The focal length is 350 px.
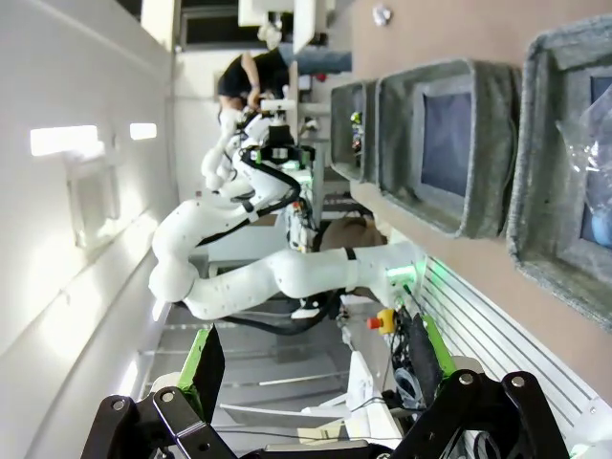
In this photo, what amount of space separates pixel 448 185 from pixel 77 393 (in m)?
2.707

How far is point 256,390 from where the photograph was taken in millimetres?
3775

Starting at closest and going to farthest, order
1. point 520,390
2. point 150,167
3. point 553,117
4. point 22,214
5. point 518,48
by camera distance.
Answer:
point 520,390 < point 553,117 < point 518,48 < point 22,214 < point 150,167

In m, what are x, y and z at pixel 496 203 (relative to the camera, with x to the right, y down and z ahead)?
(0.230, -0.042, 0.373)

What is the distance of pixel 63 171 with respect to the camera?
217.6cm

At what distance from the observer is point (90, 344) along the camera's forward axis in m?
2.372

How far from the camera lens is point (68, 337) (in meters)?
2.018

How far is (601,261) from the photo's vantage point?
234 mm

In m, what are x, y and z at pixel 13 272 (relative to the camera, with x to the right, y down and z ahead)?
(-1.684, 0.195, 1.516)

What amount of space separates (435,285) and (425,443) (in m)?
0.838

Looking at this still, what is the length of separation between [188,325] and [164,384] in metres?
4.366

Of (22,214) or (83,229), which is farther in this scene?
(83,229)

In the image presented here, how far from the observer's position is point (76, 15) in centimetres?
204.7

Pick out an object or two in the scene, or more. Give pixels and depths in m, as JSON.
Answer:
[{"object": "paper ball", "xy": [381, 14], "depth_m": 0.662}]

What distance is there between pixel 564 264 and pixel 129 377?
3641 mm

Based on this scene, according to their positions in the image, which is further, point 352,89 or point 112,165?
point 112,165

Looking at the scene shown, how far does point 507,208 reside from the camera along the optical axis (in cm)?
38.3

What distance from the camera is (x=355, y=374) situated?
46.03 inches
